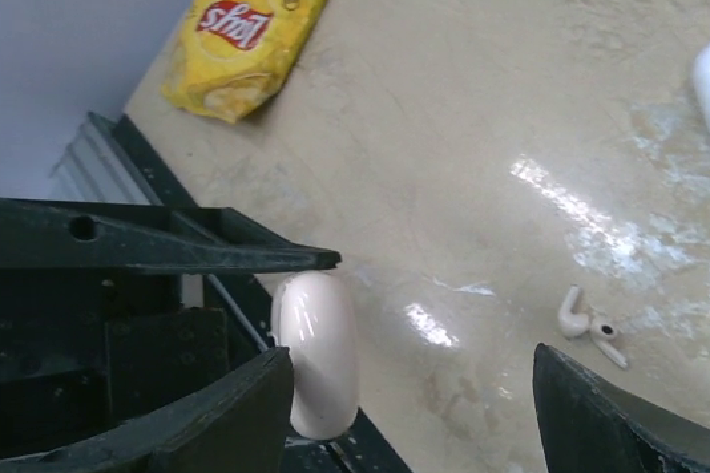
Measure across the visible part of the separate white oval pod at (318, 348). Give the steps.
Physical span: about 5.1 cm
Endpoints: (303, 272), (336, 436)
Span in the image = sqrt((336 - 303)^2 + (436 - 272)^2) = 167 px
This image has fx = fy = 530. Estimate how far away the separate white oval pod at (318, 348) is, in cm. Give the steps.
Distance = focal length * physical span / span in the image = 530 * 5.1 / 167 = 16.2 cm
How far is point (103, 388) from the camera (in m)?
0.204
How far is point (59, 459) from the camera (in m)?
0.069
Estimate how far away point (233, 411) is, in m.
0.099
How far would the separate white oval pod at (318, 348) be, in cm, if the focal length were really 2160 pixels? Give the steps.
Distance = focal length * physical span / span in the image = 2160 * 5.1 / 167 = 66.0 cm
